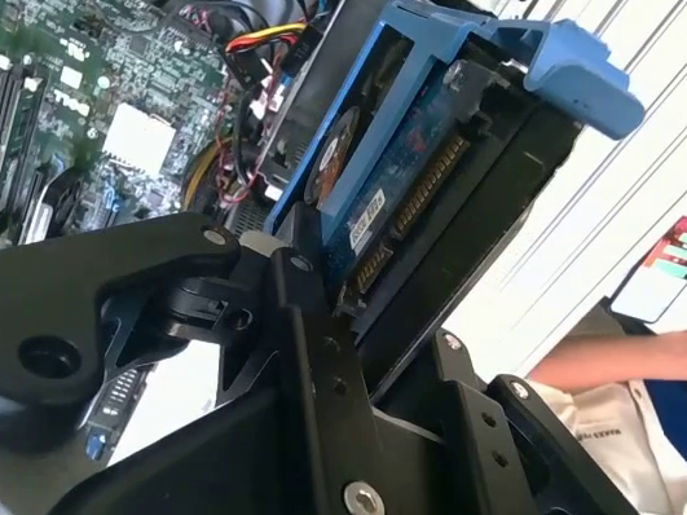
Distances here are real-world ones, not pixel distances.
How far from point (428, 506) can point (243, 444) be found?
0.030 meters

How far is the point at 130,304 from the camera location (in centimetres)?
9.0

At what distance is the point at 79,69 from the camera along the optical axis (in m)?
0.372

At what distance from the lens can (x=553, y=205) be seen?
46.2 cm

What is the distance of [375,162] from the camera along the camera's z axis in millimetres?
131

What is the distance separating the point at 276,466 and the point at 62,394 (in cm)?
2.9

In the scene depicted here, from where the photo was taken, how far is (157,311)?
0.098m

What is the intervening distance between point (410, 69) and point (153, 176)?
329 millimetres

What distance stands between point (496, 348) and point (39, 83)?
472 mm

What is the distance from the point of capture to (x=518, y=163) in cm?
9.5

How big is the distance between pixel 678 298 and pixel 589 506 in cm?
66.7

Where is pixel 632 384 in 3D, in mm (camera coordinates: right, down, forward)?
(368, 163, 651)

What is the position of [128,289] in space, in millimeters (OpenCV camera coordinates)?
(-36, 5, 85)

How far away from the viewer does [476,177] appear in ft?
0.323

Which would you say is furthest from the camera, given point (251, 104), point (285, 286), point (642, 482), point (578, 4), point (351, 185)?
point (642, 482)

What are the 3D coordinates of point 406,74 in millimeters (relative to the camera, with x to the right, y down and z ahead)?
(16, -47, 133)

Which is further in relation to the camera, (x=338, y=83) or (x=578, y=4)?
(x=578, y=4)

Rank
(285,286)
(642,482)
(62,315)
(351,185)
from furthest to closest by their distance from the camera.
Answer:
(642,482) > (351,185) > (285,286) > (62,315)

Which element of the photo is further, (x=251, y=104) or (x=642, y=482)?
(x=642, y=482)

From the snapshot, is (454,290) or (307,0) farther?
(307,0)

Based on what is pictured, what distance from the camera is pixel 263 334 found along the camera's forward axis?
0.098 metres

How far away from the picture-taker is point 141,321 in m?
0.097

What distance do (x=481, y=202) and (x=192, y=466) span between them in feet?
0.225
